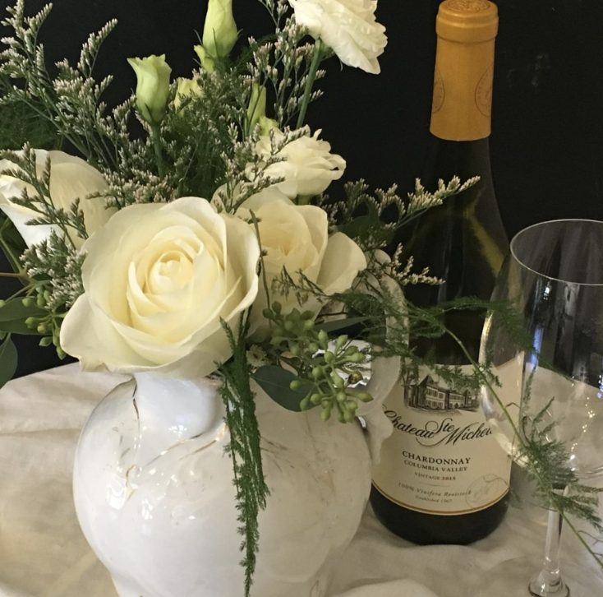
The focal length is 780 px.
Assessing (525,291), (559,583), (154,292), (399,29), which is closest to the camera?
(154,292)

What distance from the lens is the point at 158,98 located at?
1.27 ft

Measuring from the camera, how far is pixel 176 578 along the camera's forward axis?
1.45ft

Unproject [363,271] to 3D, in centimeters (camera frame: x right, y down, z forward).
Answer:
(3, -1, 43)

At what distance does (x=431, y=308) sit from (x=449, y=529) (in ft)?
0.89

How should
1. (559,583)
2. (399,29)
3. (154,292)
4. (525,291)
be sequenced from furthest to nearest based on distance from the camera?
(399,29)
(559,583)
(525,291)
(154,292)

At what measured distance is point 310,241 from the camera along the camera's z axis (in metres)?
0.37

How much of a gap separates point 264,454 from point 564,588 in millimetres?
296

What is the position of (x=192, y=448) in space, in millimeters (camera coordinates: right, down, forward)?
(-60, 82, 426)

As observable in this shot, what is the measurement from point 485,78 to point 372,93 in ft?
0.94

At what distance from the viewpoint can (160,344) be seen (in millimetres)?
334

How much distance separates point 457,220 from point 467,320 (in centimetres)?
8

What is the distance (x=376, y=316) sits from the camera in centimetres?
40

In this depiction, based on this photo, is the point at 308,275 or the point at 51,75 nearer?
the point at 308,275

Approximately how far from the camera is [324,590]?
1.73 feet

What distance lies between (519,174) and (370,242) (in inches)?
17.5

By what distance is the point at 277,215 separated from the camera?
0.38 metres

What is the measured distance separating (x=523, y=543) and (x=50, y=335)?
0.41m

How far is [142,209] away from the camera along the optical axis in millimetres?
353

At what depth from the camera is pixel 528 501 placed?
25.6 inches

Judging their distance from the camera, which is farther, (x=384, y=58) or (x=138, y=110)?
(x=384, y=58)

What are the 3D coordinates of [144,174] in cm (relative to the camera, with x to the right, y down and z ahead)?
(-8, -6, 37)

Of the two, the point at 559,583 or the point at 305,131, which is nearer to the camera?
the point at 305,131
